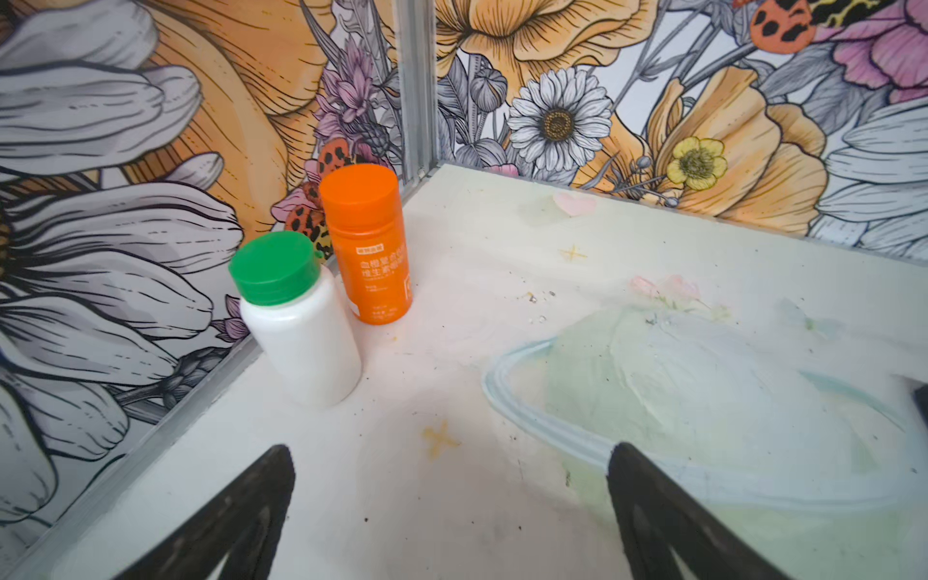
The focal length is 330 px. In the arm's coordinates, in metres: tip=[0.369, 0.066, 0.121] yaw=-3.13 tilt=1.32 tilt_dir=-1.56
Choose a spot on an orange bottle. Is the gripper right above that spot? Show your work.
Orange bottle: at (369, 240)
Going straight down, the gripper lands at: (449, 559)
Offset right in the image: about -0.053 m
Offset up in the image: about 0.141 m
Image right, in the arm's axes = (cos(yaw), sin(yaw)) = (cos(-3.13), sin(-3.13)) = (-1.000, -0.012)
Image up, in the arm's axes = (-sin(yaw), cos(yaw)) = (0.012, -1.000)
Move = offset right * image right + offset up * image up = -0.053 * (-1.000, -0.012) + 0.141 * (0.012, -1.000) = (0.055, -0.140) m
Goal = tip + move = (0.369, 0.066) + (0.055, -0.140) = (0.424, -0.074) m
Length of the move = sqrt(0.055^2 + (-0.140)^2) = 0.150 m
Lined up (within 0.02 m)? 0.150 >= 0.02, so no
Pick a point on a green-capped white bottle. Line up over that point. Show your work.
Green-capped white bottle: at (301, 341)
Going straight down, the gripper lands at: (449, 559)
Offset right in the image: about -0.081 m
Offset up in the image: about 0.077 m
Image right, in the arm's axes = (cos(yaw), sin(yaw)) = (cos(-3.13), sin(-3.13)) = (-1.000, -0.012)
Image up, in the arm's axes = (-sin(yaw), cos(yaw)) = (0.012, -1.000)
Move = offset right * image right + offset up * image up = -0.081 * (-1.000, -0.012) + 0.077 * (0.012, -1.000) = (0.082, -0.076) m
Goal = tip + move = (0.369, 0.066) + (0.082, -0.076) = (0.451, -0.010) m
Length of the move = sqrt(0.082^2 + (-0.076)^2) = 0.112 m
Lined up before the move (within 0.02 m)? 0.112 >= 0.02, so no
